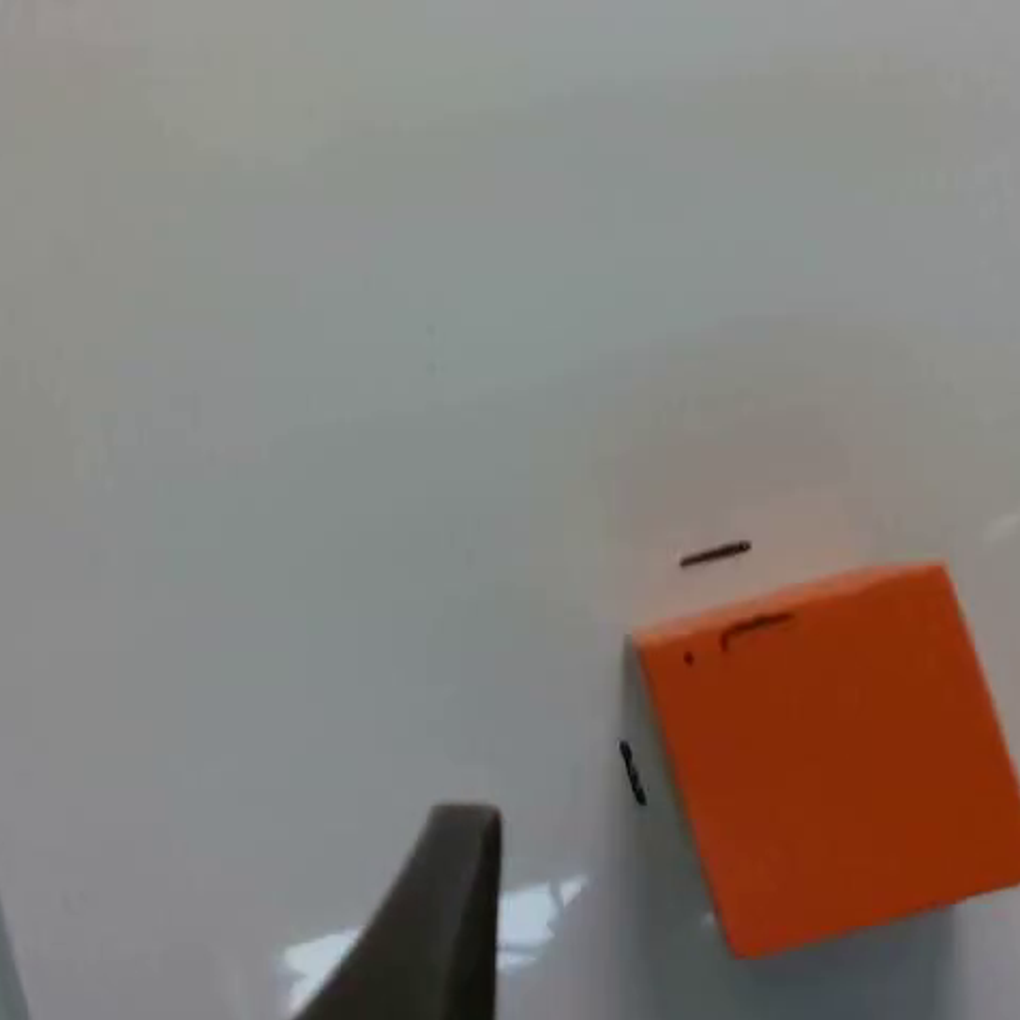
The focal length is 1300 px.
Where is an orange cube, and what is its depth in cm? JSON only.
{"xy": [836, 744], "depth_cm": 19.2}
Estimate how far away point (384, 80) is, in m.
0.259
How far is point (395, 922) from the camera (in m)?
0.091
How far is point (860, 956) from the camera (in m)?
0.240
